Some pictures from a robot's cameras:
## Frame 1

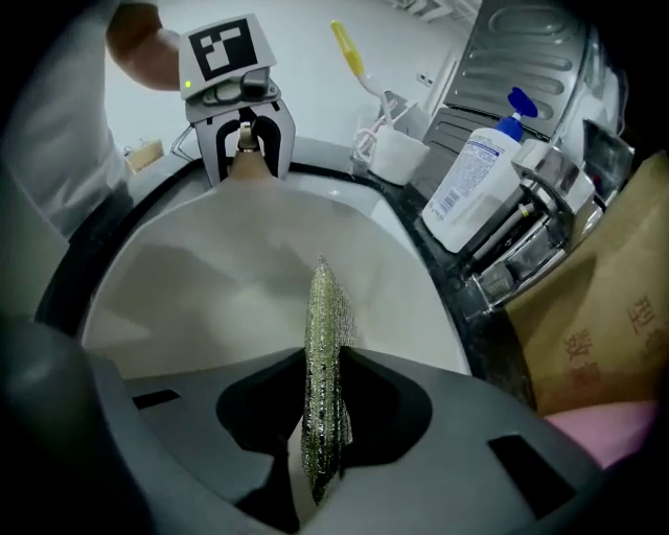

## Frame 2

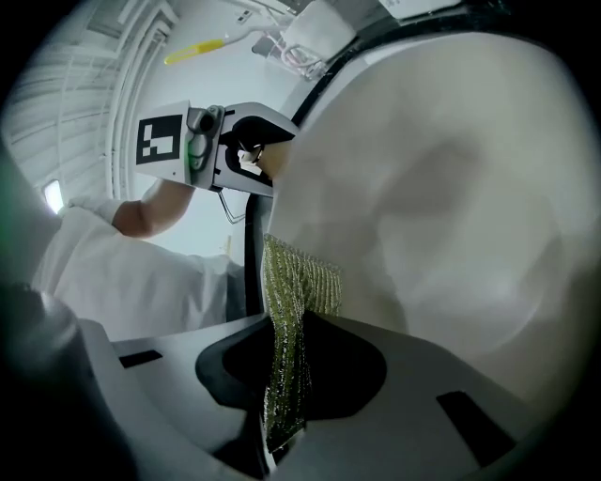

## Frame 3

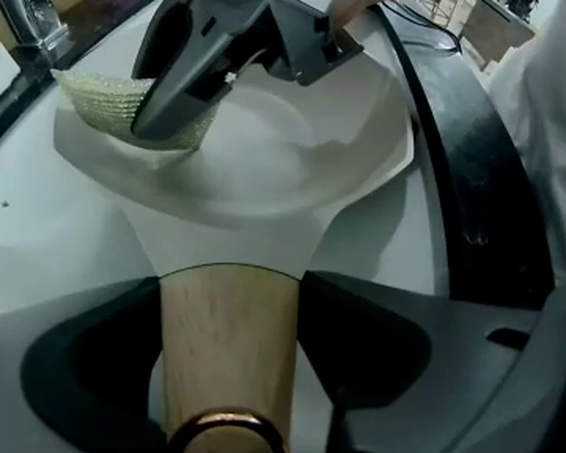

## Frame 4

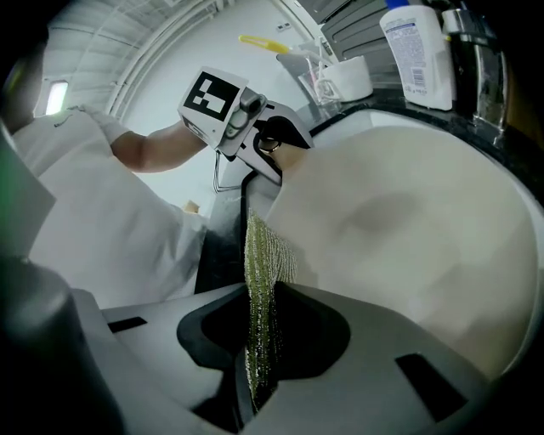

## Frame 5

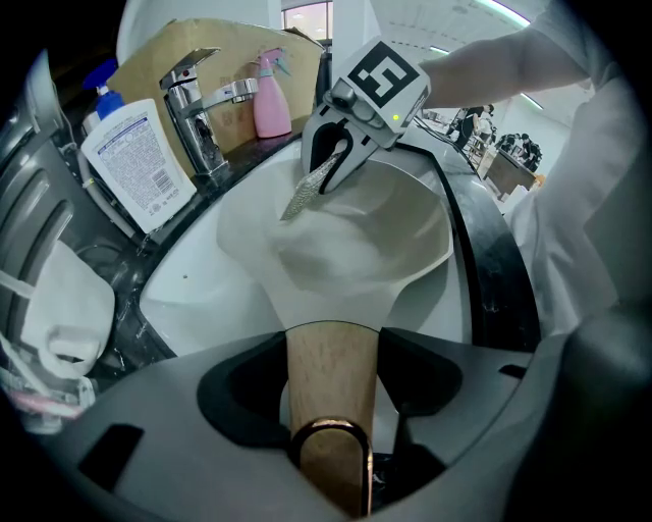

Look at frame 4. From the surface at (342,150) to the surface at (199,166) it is 2267mm.
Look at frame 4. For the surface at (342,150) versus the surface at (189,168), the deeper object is the surface at (189,168).
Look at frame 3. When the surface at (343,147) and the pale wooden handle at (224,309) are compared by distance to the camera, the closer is the pale wooden handle at (224,309).
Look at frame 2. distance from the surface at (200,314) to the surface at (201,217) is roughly 2393mm
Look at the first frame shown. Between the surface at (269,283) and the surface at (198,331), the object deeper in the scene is the surface at (269,283).
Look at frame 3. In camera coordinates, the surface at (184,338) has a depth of 76mm.
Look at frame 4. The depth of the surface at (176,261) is 162mm.
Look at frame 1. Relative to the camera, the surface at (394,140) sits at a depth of 211mm.
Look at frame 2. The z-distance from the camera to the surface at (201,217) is 2026mm.
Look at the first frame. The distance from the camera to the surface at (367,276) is 194mm.
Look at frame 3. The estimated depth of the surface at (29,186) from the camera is 120mm.
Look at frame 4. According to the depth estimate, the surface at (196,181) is 2041mm from the camera.
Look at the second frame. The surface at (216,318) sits 178mm from the camera.
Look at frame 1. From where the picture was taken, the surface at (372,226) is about 179mm away.
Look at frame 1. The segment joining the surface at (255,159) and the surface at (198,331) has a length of 215mm.
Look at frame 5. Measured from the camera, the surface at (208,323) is 139mm away.
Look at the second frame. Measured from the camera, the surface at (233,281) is 212mm away.
